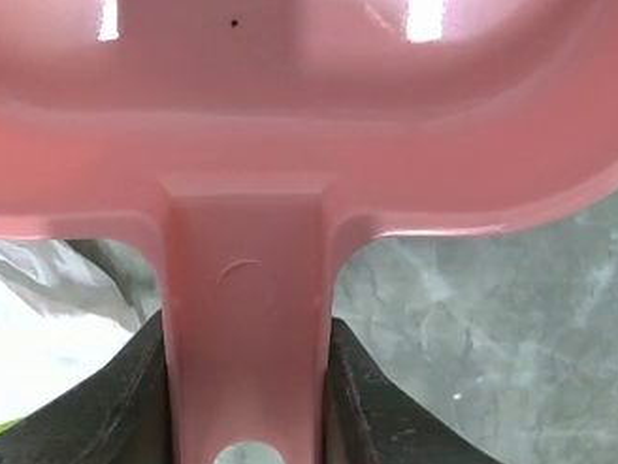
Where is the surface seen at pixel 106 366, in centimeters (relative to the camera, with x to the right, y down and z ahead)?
(-3.0, 2.0, 10.8)

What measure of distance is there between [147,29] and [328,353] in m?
0.062

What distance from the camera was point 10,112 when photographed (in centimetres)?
12.8

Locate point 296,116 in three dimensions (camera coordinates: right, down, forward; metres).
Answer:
(-0.002, -0.021, 0.133)

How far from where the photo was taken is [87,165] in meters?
0.121

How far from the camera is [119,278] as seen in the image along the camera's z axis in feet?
0.552

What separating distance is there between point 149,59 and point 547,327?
0.118 m

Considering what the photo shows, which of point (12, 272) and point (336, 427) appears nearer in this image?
point (336, 427)

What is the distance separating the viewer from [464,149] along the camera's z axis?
0.125 meters

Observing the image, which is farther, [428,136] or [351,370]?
[428,136]

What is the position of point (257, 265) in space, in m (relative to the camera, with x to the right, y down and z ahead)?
(-0.008, 0.005, 0.110)

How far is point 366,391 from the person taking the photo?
101 millimetres

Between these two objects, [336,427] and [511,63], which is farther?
[511,63]

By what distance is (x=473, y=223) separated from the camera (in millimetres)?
109

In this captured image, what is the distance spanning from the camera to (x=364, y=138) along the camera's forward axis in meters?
0.131

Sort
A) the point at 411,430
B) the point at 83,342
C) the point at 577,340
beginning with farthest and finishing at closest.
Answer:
the point at 577,340 → the point at 83,342 → the point at 411,430

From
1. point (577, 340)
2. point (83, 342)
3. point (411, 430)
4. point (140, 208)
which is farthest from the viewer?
point (577, 340)

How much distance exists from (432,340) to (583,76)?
0.276 ft

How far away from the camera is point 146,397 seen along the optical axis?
0.098m

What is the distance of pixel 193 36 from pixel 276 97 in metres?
0.018

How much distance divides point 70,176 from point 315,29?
0.048m

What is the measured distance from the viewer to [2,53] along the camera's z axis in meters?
0.126

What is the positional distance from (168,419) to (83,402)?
16 mm
